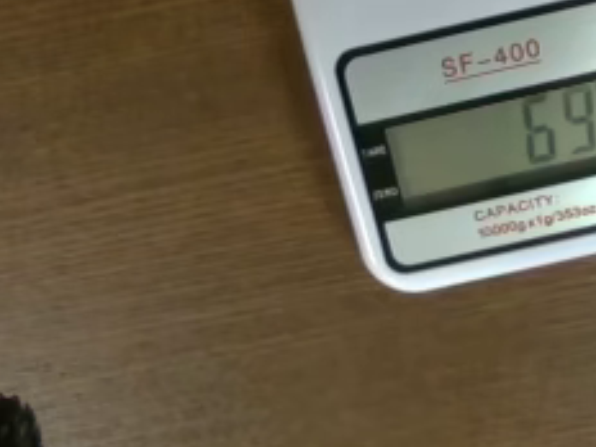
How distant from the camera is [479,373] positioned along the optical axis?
0.732ft

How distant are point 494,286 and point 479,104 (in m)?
0.06

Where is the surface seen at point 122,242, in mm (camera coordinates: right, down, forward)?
(-44, 5, 230)

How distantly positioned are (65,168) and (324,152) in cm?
6.7

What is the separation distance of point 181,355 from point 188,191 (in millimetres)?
46

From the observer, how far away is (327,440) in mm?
236

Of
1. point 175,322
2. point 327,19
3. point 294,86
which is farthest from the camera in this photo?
point 175,322

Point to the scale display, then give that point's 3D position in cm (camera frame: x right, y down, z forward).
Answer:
[512,147], at (5.0, -1.7, 18.8)

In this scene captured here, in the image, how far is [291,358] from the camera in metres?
0.23

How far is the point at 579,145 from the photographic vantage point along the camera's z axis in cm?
18.5

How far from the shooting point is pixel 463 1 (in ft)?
0.58

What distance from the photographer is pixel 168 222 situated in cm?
22.7

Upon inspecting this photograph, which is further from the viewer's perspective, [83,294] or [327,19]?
[83,294]

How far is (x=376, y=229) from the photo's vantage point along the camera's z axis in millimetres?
200

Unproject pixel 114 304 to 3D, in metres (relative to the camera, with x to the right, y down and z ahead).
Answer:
(-0.047, 0.021, 0.235)

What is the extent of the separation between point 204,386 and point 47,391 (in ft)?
0.14

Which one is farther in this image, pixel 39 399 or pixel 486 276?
pixel 39 399

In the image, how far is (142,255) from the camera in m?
0.23
